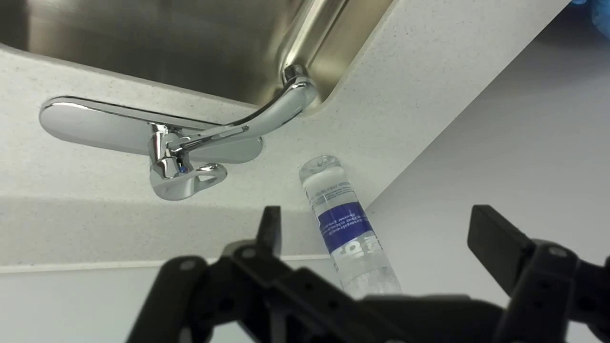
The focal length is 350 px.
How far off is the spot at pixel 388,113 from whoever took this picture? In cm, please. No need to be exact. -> I'd say 53 centimeters.
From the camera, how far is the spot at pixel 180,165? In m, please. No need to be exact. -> 0.38 meters or so.
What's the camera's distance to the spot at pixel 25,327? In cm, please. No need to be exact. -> The depth is 38 centimeters.
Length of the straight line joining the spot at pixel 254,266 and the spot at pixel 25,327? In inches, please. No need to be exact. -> 17 inches or so.
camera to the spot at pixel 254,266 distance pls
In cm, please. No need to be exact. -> Depth: 11 centimeters.
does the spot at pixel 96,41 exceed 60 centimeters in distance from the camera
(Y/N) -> N
